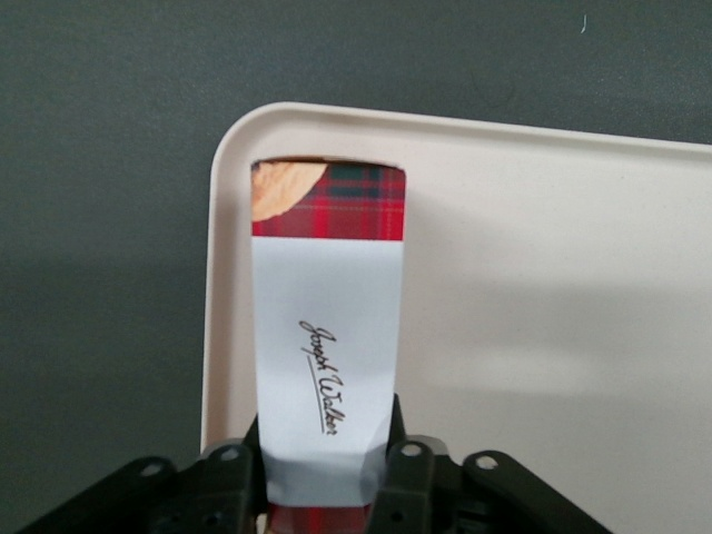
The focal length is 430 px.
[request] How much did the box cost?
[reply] Can't tell from the photo.
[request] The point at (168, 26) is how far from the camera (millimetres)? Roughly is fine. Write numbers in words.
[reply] one hundred ninety-one millimetres
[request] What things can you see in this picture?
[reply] There is a white and red tartan box between black gripper fingers, a cream tray, and a dark grey surface.
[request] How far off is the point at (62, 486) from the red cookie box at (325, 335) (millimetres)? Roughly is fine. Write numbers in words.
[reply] two hundred eighteen millimetres
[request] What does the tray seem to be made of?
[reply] The tray seems to be made of plastic.
